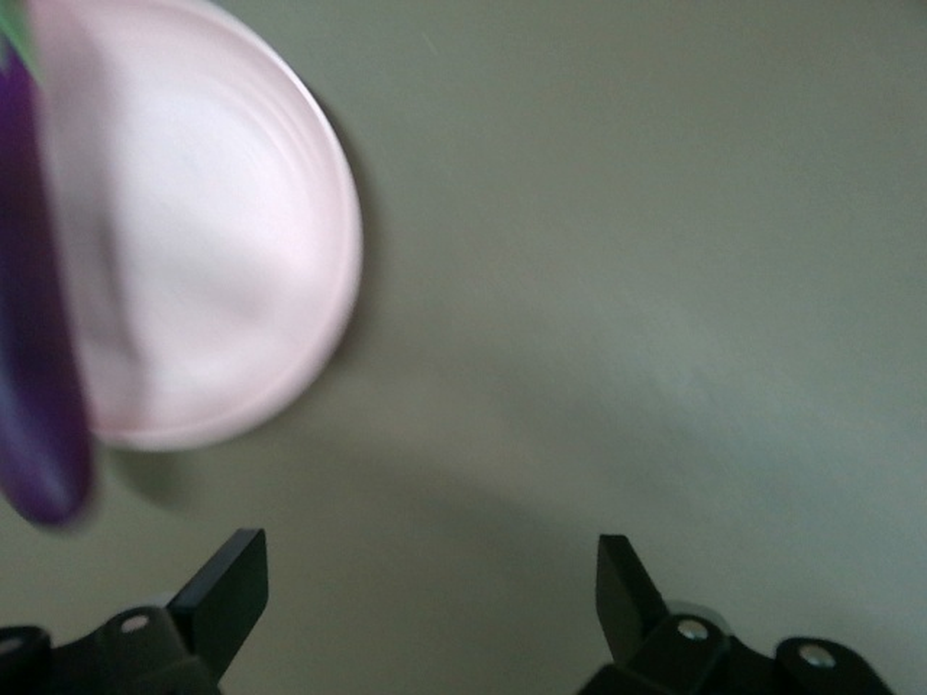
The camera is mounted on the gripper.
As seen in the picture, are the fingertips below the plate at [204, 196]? yes
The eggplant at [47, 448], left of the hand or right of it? left
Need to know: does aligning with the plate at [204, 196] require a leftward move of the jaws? yes
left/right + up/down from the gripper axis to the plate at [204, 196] 11 cm left, then 13 cm up
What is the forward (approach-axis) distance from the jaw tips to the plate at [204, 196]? about 11 cm
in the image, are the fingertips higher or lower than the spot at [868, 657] higher
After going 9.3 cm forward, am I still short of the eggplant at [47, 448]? no
